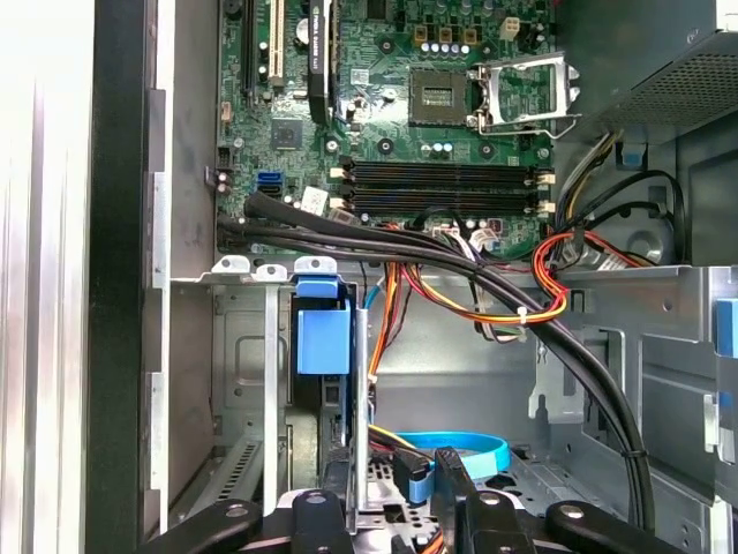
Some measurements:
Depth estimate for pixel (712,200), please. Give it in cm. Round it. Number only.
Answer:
32
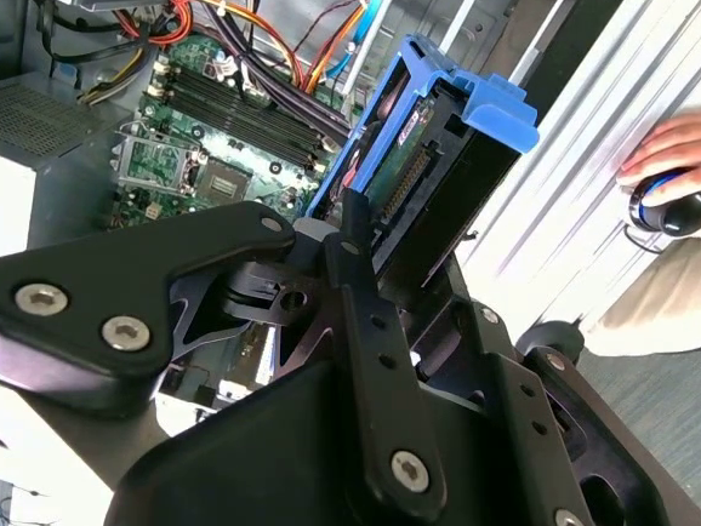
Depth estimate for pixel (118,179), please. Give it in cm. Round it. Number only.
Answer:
44
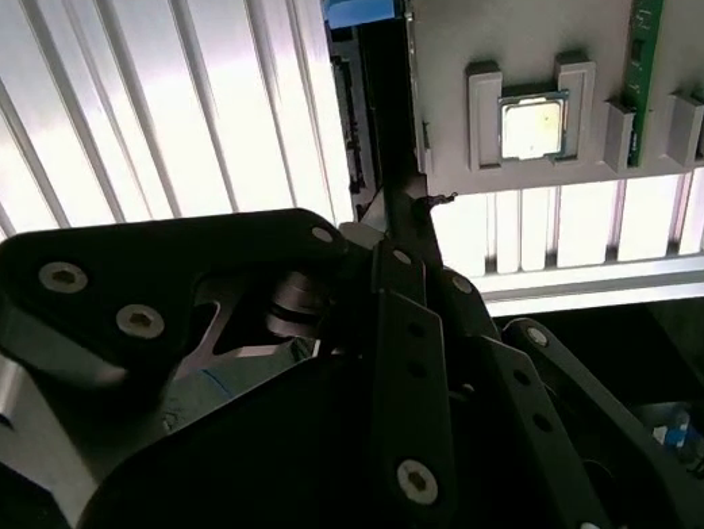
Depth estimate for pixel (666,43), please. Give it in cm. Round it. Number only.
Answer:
27
